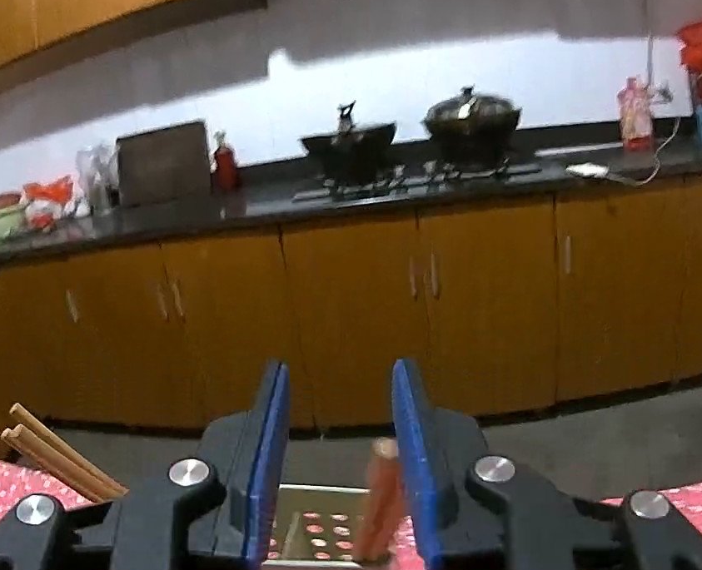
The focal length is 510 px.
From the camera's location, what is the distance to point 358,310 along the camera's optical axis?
1434 millimetres

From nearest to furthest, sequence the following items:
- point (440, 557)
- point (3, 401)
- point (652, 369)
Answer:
point (440, 557), point (652, 369), point (3, 401)

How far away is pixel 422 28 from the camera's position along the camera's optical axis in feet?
5.483

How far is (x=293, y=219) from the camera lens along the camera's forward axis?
136.9cm

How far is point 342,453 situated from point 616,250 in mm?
1003

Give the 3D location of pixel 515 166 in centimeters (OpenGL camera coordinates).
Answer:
(50.0, 35.3, -147.7)

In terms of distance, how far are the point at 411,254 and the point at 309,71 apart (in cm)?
86.8

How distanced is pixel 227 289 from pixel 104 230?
49.0 cm

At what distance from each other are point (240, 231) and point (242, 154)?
0.617 meters

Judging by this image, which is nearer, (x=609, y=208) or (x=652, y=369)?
(x=609, y=208)

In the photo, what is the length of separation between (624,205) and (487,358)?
582 millimetres

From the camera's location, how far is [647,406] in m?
1.430

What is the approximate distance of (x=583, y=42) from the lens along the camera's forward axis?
5.259 ft

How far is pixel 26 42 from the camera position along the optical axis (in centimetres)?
148.6

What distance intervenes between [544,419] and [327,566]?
1448mm

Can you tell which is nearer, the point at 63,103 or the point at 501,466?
the point at 501,466

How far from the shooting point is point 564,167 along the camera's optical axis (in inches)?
53.27

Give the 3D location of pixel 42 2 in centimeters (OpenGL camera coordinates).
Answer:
(-113.9, 101.9, -142.7)

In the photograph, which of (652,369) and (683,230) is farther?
(652,369)

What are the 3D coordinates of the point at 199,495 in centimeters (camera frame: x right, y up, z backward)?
(-2.2, -3.2, -7.0)

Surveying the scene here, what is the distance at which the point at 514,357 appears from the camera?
1.433m

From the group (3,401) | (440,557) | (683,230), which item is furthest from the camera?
(3,401)

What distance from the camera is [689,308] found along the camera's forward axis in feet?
4.311
